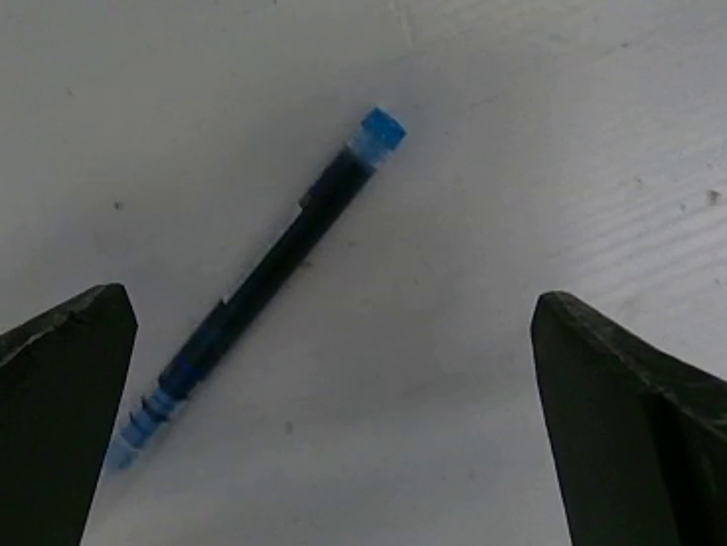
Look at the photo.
Depth estimate for the blue pen @ [293, 244], please. [centimetres] No need to be exact. -> Approximately 18 centimetres.
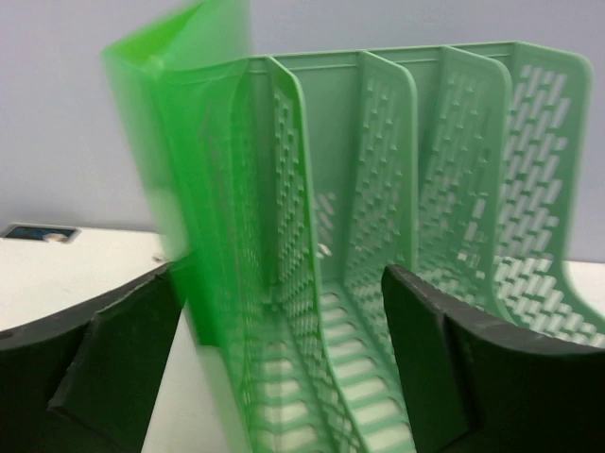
Depth estimate for pixel [36, 299], please. [centimetres] No need to be exact. -> Approximately 45 centimetres.
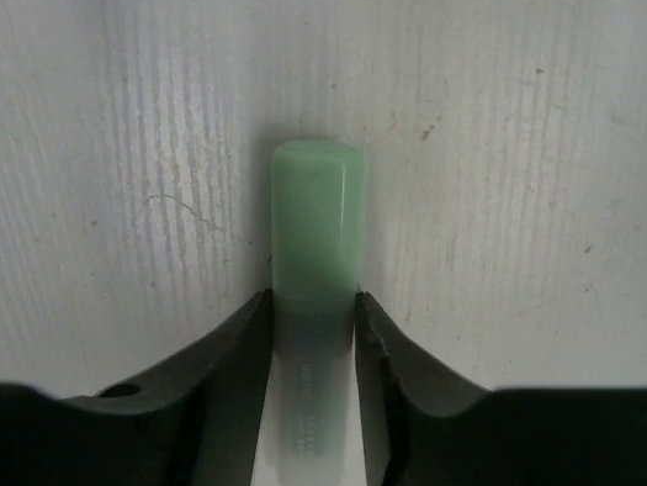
Depth estimate for the green-capped tube @ [316, 230], please. [centimetres] No need to be exact. -> Approximately 13 centimetres.
